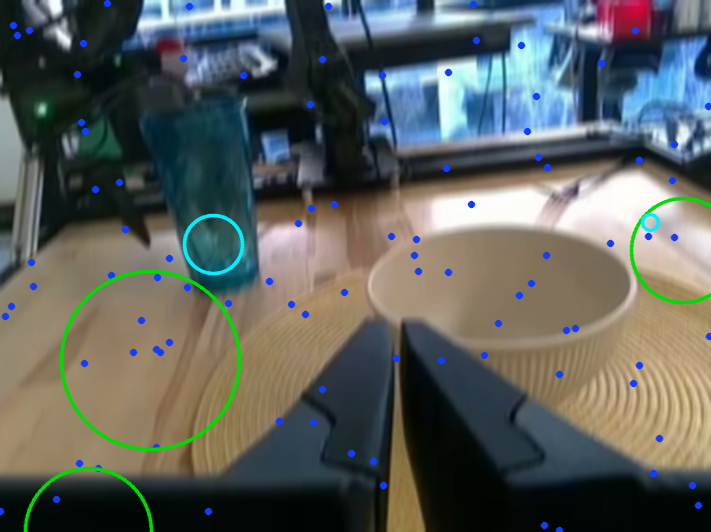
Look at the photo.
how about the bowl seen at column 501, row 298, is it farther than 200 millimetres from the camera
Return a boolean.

true

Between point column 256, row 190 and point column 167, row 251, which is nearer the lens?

point column 167, row 251

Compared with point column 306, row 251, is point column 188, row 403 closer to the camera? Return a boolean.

true

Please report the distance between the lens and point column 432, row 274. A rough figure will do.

approximately 397 millimetres

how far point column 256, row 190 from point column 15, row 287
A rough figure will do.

approximately 288 millimetres

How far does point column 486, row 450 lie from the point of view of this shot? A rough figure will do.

approximately 63 millimetres

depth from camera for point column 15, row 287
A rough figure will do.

approximately 596 millimetres

